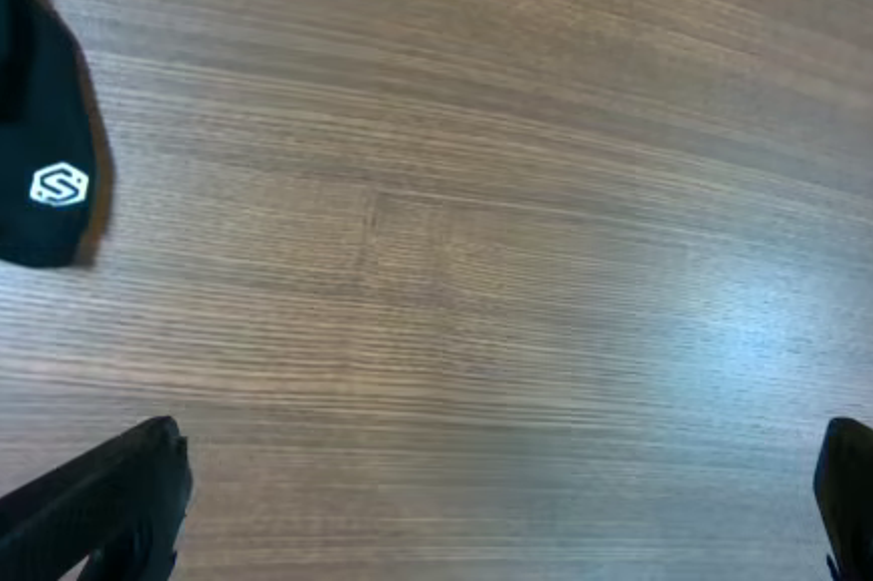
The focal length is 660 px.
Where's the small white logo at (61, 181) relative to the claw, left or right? That's left.
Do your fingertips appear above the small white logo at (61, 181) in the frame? No.
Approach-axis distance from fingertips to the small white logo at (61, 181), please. Looks like 0.160m.
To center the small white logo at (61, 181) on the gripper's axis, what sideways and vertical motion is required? Move 0.172m left and 0.024m down.
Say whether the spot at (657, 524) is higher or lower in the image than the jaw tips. The spot at (657, 524) is lower in the image.
